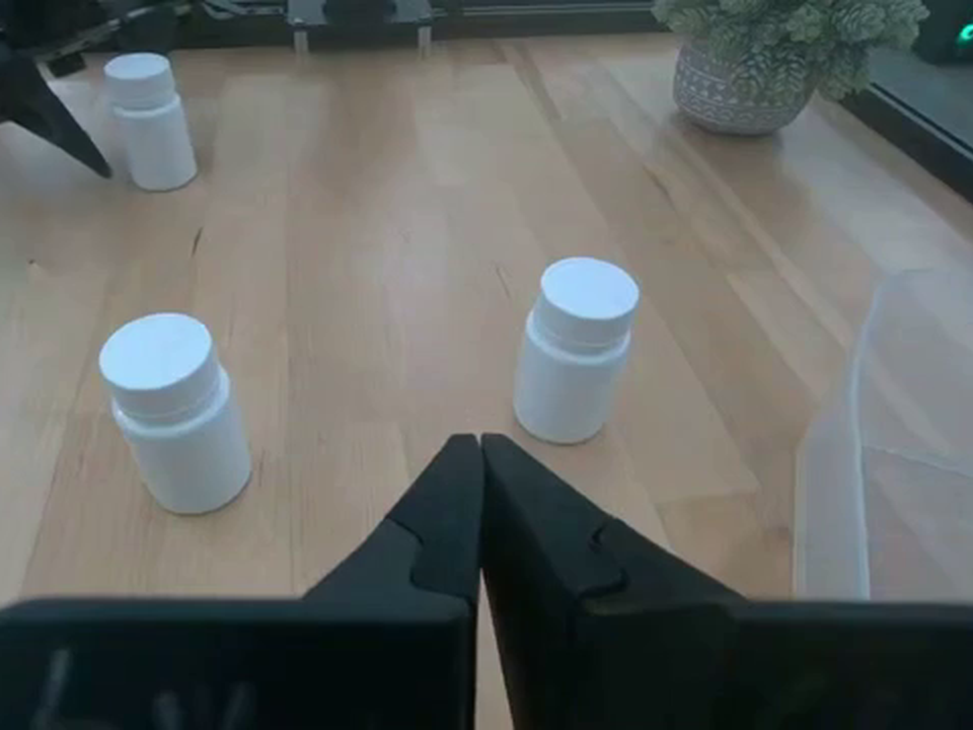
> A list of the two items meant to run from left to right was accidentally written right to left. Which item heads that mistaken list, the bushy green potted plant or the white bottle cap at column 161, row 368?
the bushy green potted plant
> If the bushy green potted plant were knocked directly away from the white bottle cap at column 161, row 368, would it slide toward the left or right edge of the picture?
right
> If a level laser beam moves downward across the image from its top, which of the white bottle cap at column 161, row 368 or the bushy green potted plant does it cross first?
the bushy green potted plant
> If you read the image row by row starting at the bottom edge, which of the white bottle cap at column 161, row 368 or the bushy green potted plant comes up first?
the white bottle cap
